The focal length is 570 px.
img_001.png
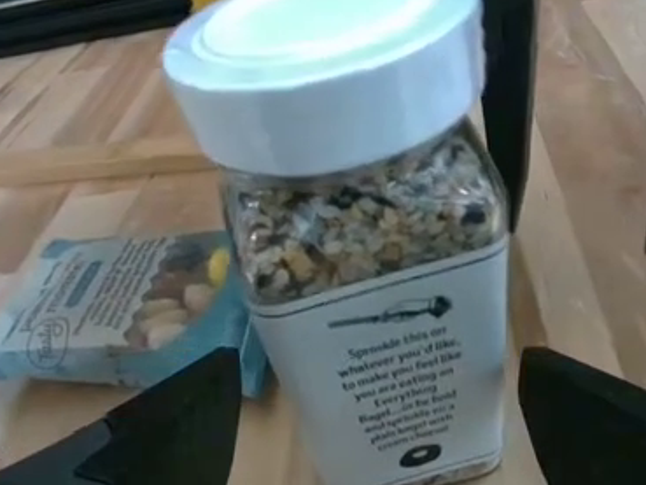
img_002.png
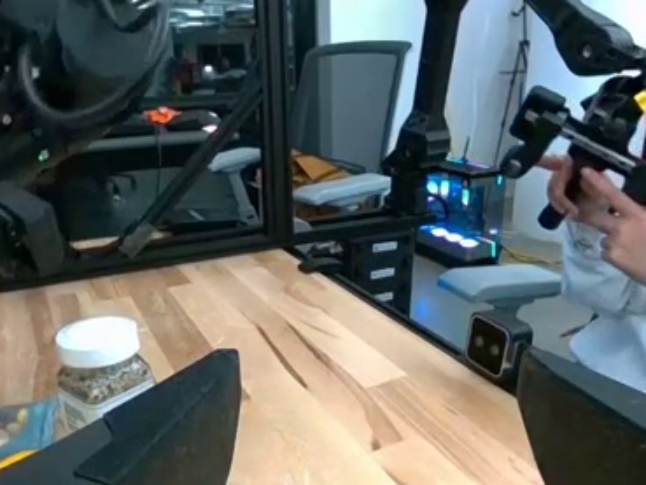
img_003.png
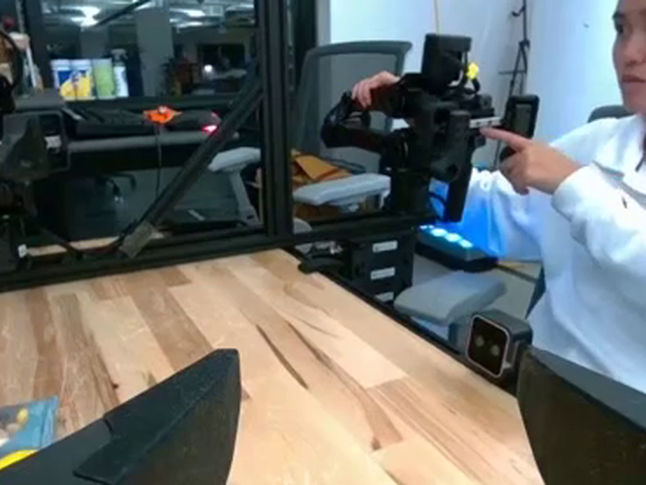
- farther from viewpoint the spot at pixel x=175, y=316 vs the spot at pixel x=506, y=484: the spot at pixel x=175, y=316
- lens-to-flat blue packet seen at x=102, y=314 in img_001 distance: 17.8 centimeters
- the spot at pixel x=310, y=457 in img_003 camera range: 37.8 centimeters
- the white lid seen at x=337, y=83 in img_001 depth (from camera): 7.3 centimeters
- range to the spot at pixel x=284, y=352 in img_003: 52.1 centimeters
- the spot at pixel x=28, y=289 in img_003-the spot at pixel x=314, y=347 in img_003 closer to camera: the spot at pixel x=314, y=347 in img_003
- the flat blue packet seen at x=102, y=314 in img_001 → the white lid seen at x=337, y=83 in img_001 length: 13.4 centimeters
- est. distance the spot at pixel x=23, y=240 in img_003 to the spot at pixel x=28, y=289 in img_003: 6.0 centimeters
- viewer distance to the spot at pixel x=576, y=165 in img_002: 47.4 centimeters
